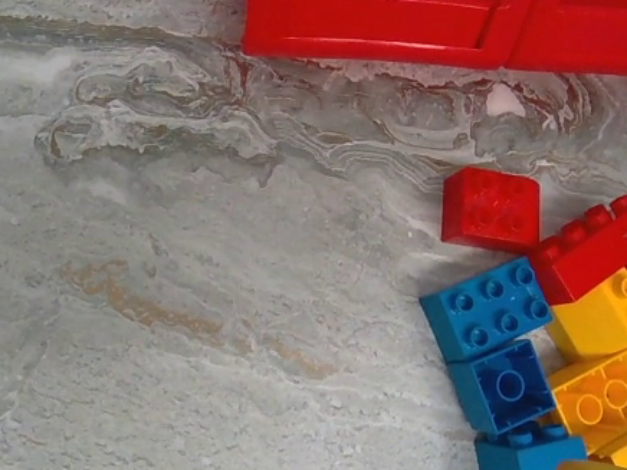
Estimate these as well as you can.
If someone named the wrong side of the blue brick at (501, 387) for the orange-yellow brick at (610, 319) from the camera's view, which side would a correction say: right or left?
right
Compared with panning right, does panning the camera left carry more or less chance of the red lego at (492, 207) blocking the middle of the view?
less
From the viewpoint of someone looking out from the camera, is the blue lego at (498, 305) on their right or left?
right
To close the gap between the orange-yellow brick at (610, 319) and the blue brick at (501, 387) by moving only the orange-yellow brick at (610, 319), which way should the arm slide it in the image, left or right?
left
